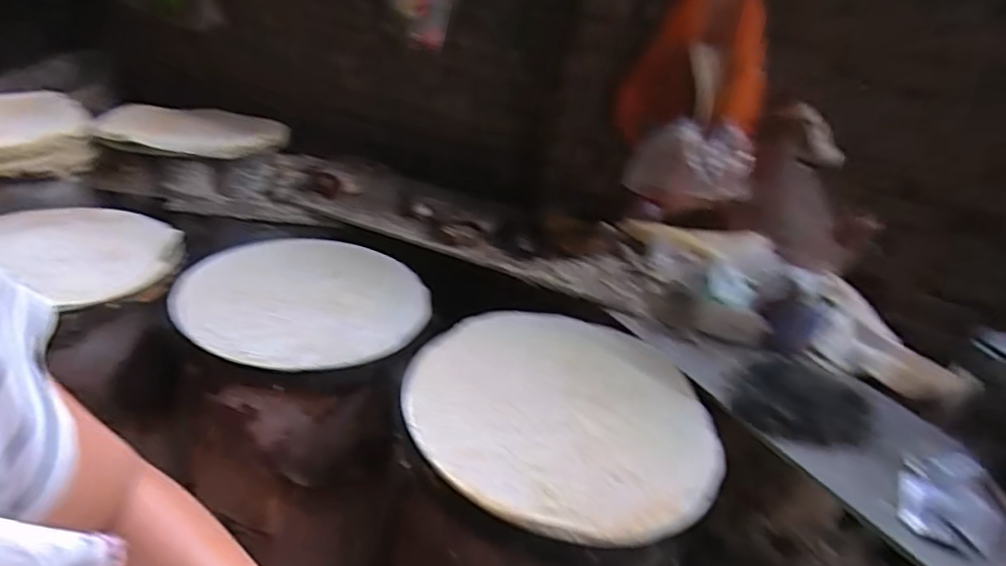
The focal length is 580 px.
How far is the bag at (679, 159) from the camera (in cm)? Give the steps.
Endpoints: (625, 165), (754, 164)
Real size ≈ 21.7 cm
Size in the image = √((754 − 625)² + (165 − 164)²) = 129 px
Distance from the camera = focal length × real size / size in the image = 580 × 21.7 / 129 = 97.6 cm
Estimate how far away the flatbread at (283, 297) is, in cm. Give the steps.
Endpoints: (166, 305), (431, 305)
Real size ≈ 40.8 cm
Size in the image = 431 − 166 = 265 px
Distance from the camera = focal length × real size / size in the image = 580 × 40.8 / 265 = 89.3 cm
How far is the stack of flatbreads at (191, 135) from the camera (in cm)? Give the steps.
Endpoints: (93, 124), (290, 138)
Real size ≈ 42.3 cm
Size in the image = √((290 − 93)² + (138 − 124)²) = 197 px
Distance from the camera = focal length × real size / size in the image = 580 × 42.3 / 197 = 124.5 cm
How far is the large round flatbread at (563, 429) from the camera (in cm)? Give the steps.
Endpoints: (405, 369), (719, 487)
Real size ≈ 41.2 cm
Size in the image = √((719 − 405)² + (487 − 369)²) = 335 px
Distance from the camera = focal length × real size / size in the image = 580 × 41.2 / 335 = 71.3 cm
